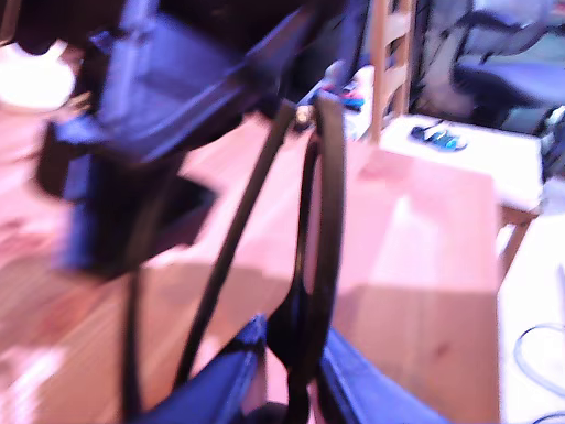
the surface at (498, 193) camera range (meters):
0.50
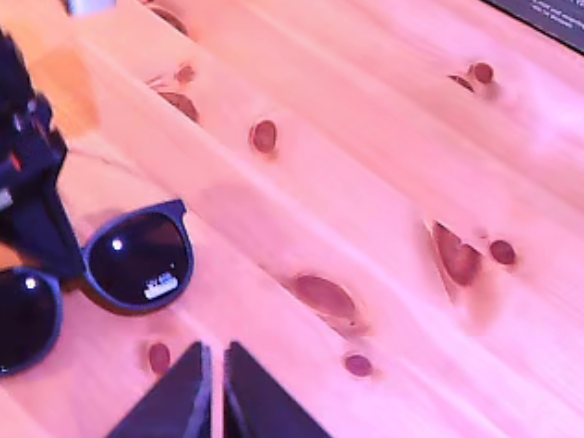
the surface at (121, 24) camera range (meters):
0.53
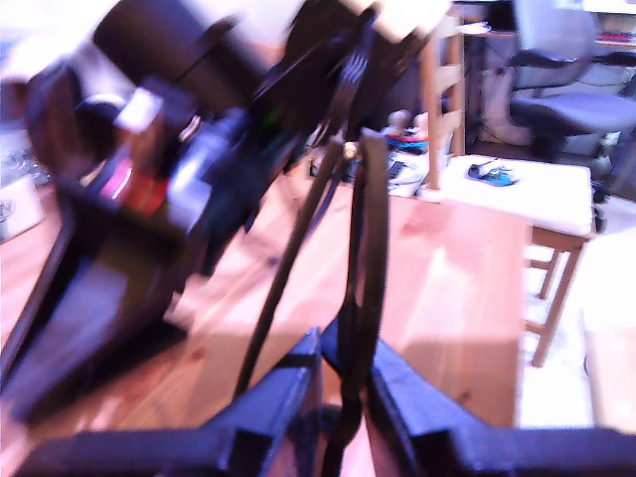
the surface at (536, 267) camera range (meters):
1.32
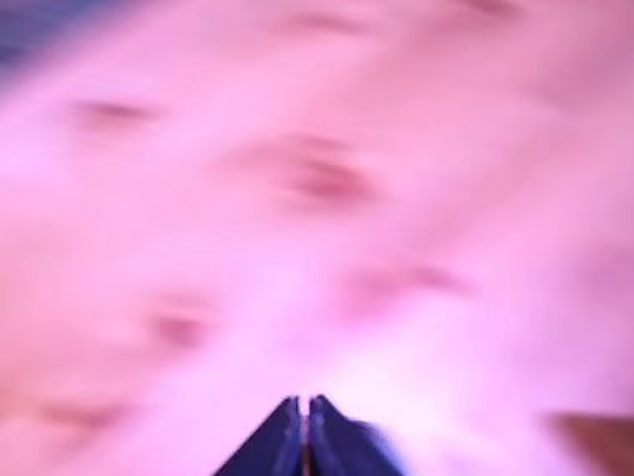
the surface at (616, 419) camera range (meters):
0.38
